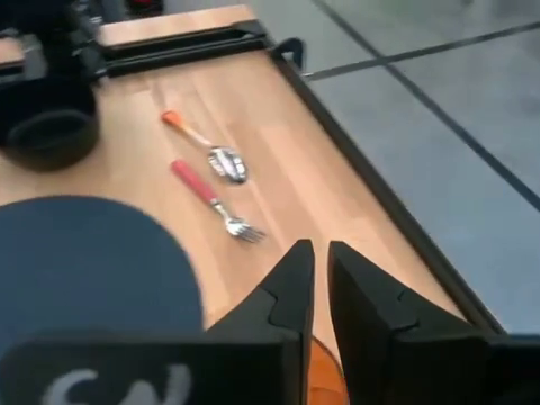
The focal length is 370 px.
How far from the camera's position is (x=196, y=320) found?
412mm

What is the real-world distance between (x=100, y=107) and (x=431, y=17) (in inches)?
139.46

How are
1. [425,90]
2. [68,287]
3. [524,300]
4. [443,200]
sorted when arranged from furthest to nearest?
1. [425,90]
2. [443,200]
3. [524,300]
4. [68,287]

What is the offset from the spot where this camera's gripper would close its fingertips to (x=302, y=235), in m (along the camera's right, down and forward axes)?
(0.029, 0.028, 0.386)

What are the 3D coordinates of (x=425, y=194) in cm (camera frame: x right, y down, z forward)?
(90.5, -4.9, 206.7)

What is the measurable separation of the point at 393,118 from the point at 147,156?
223.6cm

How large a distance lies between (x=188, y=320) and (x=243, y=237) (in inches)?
5.00

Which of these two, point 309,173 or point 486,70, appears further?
point 486,70

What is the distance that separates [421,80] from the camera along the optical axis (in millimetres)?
2716

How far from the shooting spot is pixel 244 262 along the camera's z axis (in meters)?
0.466

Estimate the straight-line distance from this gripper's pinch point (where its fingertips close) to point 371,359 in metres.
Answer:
0.043

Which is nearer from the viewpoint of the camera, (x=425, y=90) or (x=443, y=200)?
(x=443, y=200)

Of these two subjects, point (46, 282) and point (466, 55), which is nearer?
point (46, 282)

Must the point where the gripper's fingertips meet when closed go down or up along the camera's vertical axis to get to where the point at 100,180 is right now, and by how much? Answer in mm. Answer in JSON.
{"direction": "up", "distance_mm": 50}

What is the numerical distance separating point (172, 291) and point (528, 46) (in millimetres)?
3854

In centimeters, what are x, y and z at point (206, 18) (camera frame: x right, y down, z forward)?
(-15.2, -44.1, 87.1)

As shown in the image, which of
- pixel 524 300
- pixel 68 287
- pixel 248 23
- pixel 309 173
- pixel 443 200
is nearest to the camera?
pixel 68 287

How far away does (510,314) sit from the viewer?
1572mm

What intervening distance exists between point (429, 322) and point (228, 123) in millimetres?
609

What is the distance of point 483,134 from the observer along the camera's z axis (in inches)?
91.23

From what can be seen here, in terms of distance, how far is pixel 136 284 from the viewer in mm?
439

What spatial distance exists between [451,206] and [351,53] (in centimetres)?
160.3

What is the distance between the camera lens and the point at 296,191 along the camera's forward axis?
21.42 inches

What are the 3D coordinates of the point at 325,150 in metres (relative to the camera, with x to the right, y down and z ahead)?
(0.094, -0.088, 0.607)

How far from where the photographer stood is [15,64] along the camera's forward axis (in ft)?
2.304

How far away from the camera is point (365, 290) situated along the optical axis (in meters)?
0.072

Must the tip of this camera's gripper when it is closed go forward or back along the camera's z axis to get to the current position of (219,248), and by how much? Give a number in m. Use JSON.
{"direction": "forward", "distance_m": 0.370}
